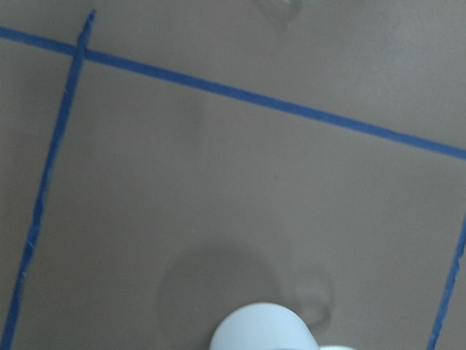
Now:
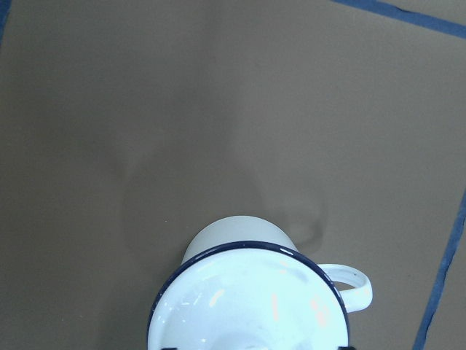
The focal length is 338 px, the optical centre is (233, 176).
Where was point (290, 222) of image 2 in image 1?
[304, 306]
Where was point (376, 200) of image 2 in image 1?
[375, 286]
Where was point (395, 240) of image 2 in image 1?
[391, 319]
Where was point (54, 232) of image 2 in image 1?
[98, 320]
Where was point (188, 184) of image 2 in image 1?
[217, 275]
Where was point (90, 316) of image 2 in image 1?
out of view
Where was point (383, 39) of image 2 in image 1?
[379, 154]
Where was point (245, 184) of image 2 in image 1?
[265, 275]
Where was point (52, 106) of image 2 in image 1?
[99, 211]
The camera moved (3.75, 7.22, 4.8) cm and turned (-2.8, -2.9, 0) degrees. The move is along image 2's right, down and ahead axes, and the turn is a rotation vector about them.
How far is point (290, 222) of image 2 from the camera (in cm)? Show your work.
In image 1: (304, 306)
Lens distortion: small
With the camera's turn undone = (304, 306) rotated by (2.8, 2.9, 0) degrees = (321, 289)
Disparity in y = 289 - 222 = 67 px
Pixels from centre = 289 - 176 = 113 px
Depth = (focal length * move down - pixels from centre * move ahead) / disparity = (338 * 7.22 - 113 * 4.8) / 67 = (2440.36 - 542.4) / 67 = 1897.96 / 67 = 28.3 cm
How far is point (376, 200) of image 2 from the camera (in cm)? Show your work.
In image 1: (375, 286)
Lens distortion: small
With the camera's turn undone = (375, 286) rotated by (2.8, 2.9, 0) degrees = (393, 270)
Disparity in y = 270 - 200 = 70 px
Pixels from centre = 270 - 176 = 94 px
Depth = (focal length * move down - pixels from centre * move ahead) / disparity = (338 * 7.22 - 94 * 4.8) / 70 = (2440.36 - 451.2) / 70 = 1989.16 / 70 = 28.4 cm
